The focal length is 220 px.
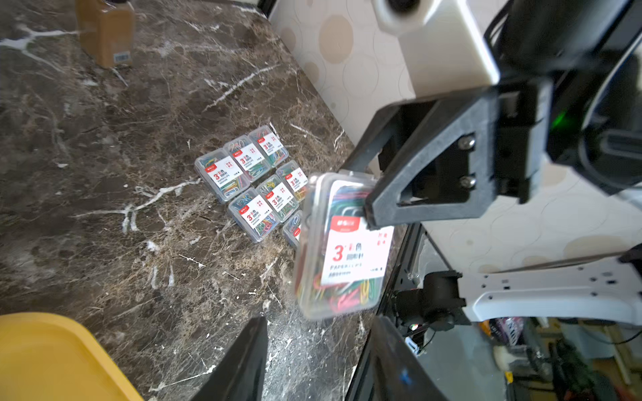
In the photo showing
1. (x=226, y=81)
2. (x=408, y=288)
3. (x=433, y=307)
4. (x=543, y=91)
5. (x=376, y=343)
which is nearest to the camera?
(x=376, y=343)

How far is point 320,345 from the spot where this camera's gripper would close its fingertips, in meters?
0.310

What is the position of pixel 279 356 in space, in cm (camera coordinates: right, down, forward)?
(-5.3, 20.4, 31.3)

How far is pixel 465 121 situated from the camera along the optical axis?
111 millimetres

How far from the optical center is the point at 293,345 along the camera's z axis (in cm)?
33.1

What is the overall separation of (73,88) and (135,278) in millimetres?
236

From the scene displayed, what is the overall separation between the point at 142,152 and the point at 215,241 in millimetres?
146

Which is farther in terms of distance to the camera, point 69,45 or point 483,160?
point 69,45

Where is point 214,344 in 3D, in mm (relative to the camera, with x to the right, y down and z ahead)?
(-125, 163, 272)

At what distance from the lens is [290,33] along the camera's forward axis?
66.3 centimetres

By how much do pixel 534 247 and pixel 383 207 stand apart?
747 mm

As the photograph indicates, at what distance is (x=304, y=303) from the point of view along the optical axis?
11.2 cm

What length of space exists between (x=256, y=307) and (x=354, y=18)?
65.0cm

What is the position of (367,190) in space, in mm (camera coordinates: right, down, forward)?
(25, -5, 112)

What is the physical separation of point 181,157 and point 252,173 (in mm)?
103

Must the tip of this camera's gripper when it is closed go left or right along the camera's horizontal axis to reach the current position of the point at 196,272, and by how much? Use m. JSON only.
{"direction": "left", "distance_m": 0.156}

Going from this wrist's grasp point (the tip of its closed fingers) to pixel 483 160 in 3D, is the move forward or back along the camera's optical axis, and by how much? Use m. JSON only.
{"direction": "forward", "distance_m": 0.027}

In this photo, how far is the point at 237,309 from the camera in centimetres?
30.1

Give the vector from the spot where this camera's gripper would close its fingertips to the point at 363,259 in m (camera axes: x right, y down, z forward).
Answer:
(0.024, -0.021, 0.023)

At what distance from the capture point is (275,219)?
0.366 metres

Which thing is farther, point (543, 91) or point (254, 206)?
point (254, 206)

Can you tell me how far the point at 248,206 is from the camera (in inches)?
13.34

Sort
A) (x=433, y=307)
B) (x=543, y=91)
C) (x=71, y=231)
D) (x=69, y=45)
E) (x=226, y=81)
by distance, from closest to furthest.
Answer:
(x=543, y=91) < (x=71, y=231) < (x=69, y=45) < (x=433, y=307) < (x=226, y=81)

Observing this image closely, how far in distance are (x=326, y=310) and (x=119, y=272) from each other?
0.254 m

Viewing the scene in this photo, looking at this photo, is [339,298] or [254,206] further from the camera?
[254,206]

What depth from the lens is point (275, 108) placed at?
495mm

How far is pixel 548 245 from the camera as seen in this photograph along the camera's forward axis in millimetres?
582
